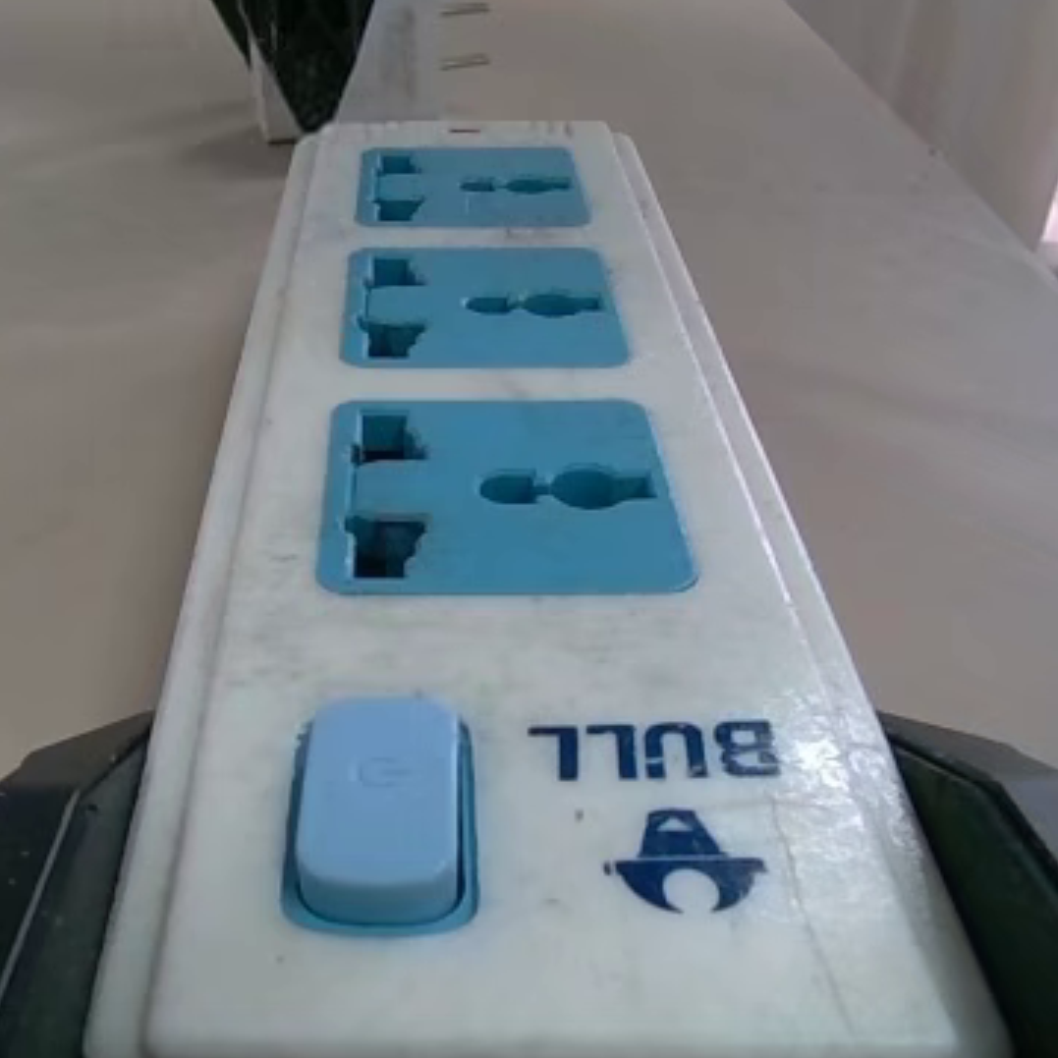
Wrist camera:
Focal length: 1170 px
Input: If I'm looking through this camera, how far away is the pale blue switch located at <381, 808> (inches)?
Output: 3.0 inches.
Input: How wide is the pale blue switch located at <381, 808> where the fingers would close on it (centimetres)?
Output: Close to 1.1 centimetres.
